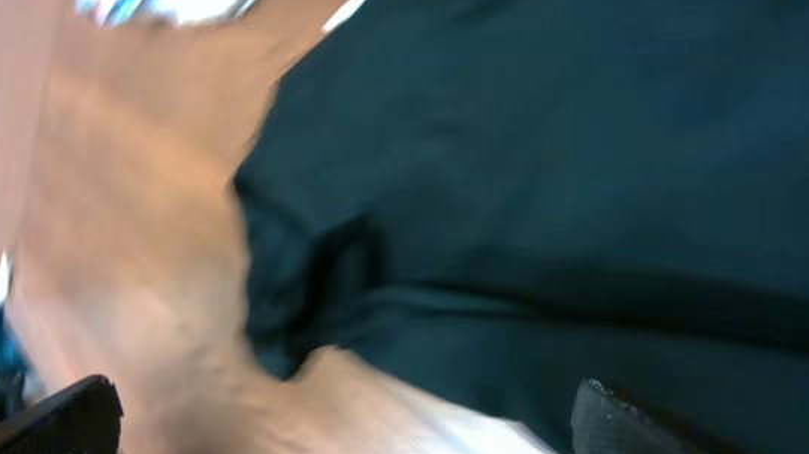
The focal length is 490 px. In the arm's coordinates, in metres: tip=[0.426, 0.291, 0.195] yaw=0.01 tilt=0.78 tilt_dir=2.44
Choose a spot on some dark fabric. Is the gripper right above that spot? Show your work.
Dark fabric: pixel (531, 182)
Going straight down, the gripper lands at: (573, 307)
Gap right in the picture: about -0.021 m
Gap up in the picture: about 0.067 m
Picture right, in the arm's axes = (cos(yaw), sin(yaw)) = (cos(0.01), sin(0.01)) = (1.000, 0.010)
Picture up, in the arm's axes = (-sin(yaw), cos(yaw)) = (-0.010, 1.000)
Move = gap right * picture right + gap up * picture up = -0.021 * (1.000, 0.010) + 0.067 * (-0.010, 1.000) = (-0.022, 0.067) m
Target = tip + move = (0.426, 0.291) + (-0.022, 0.067) = (0.404, 0.358) m
Distance to move = sqrt((-0.022)^2 + 0.067^2) = 0.071 m
Lined up (within 0.02 m)? 0.071 >= 0.02, so no
